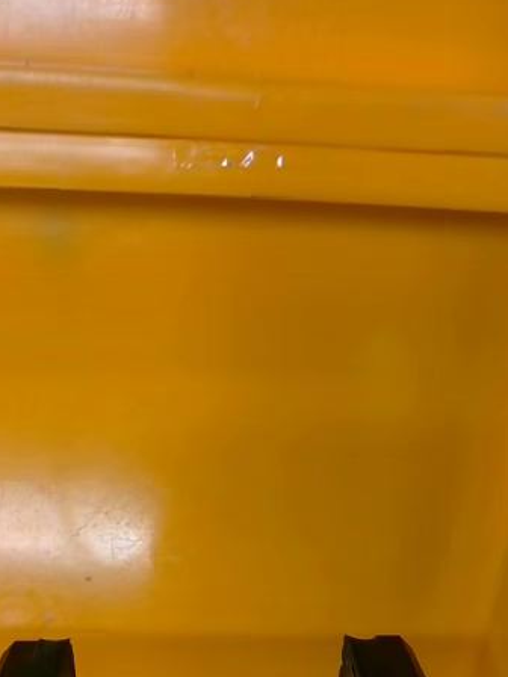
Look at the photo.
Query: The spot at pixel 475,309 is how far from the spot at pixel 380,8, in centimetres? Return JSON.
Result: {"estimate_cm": 12.2}
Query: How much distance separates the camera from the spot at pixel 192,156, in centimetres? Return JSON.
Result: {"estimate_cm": 16.8}
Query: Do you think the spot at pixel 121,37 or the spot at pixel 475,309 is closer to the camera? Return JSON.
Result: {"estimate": "spot at pixel 121,37"}
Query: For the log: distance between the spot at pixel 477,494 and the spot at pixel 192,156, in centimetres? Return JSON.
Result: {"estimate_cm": 21.7}
